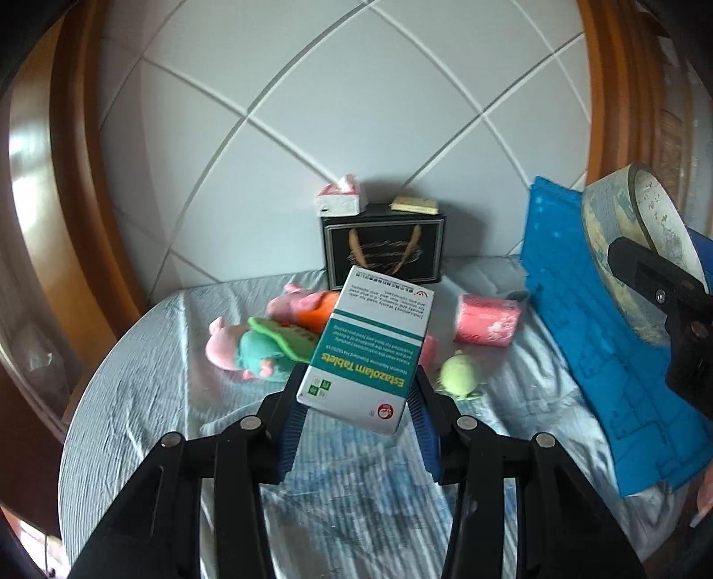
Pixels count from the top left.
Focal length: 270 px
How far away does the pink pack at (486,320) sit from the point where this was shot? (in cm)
Around 45.9cm
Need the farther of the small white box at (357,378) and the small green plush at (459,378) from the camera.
The small green plush
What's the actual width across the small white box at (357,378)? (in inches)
Around 1.4in
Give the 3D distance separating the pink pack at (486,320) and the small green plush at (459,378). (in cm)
Around 13.3cm
